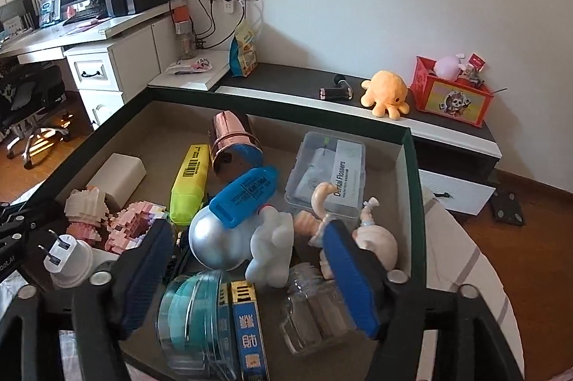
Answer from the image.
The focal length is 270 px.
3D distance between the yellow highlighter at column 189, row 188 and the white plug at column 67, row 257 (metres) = 0.11
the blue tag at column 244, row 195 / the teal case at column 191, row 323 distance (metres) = 0.08
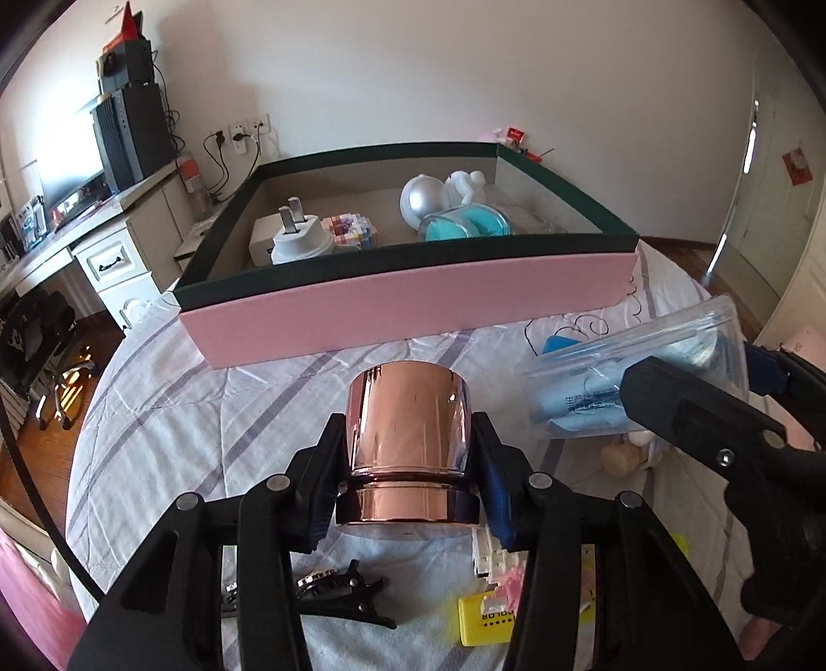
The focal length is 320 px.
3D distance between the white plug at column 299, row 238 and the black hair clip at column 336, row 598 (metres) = 0.16
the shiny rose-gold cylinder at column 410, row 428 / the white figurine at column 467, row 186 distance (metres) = 0.20
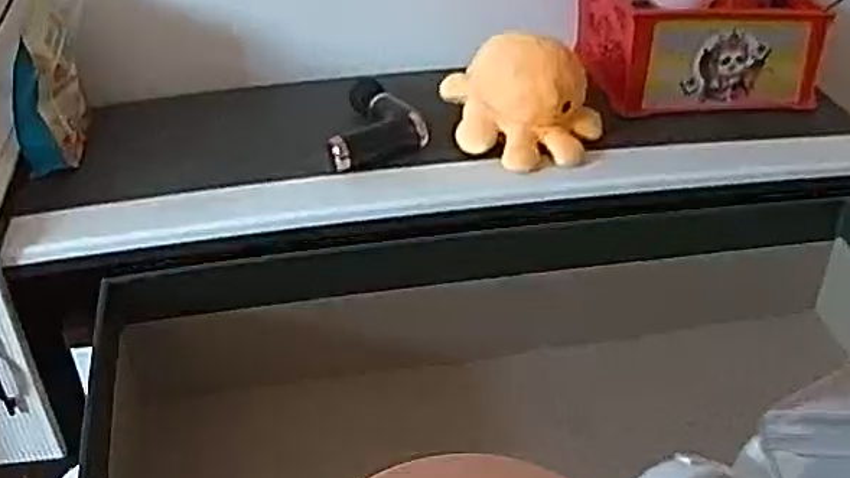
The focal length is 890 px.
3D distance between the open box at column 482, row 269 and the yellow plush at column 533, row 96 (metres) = 0.78
